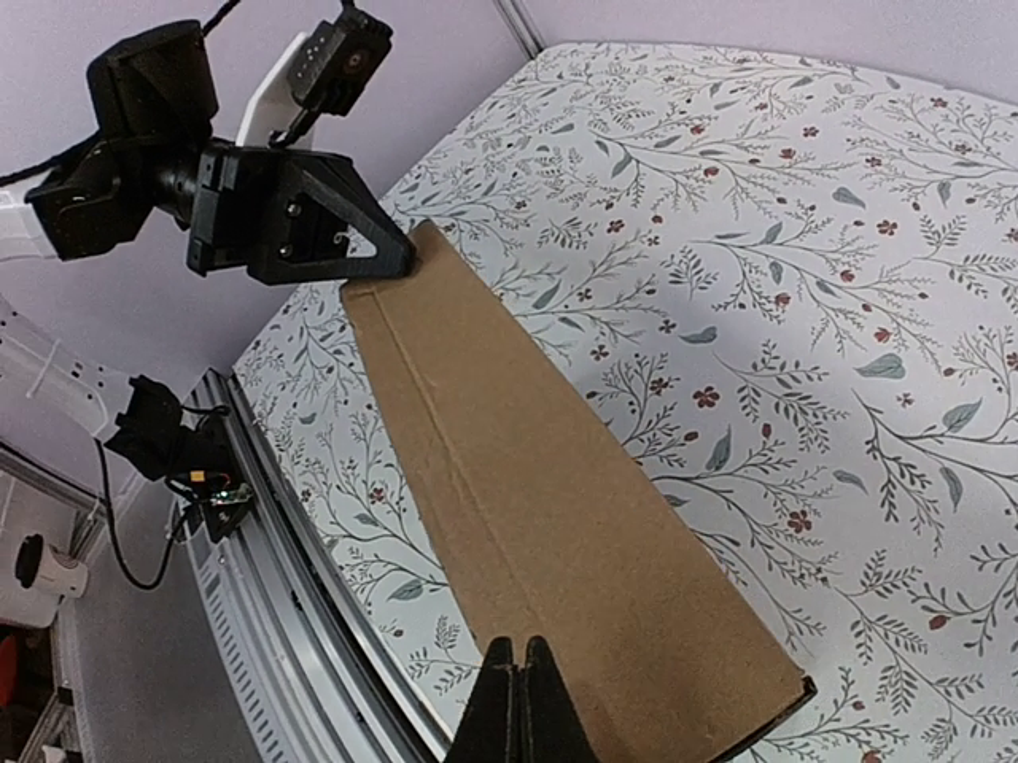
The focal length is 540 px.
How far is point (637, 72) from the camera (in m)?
0.599
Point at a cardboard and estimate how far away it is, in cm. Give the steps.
Location: (560, 544)
Opposite edges: (453, 590), (624, 453)
Size in pixels = sqrt((624 - 453)^2 + (590 - 453)^2) = 219 px
True size ≈ 6.1 cm
Depth = focal length * true size / size in pixels = 540 * 6.1 / 219 = 15.0 cm
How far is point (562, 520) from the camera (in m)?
0.143
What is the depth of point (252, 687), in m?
0.388
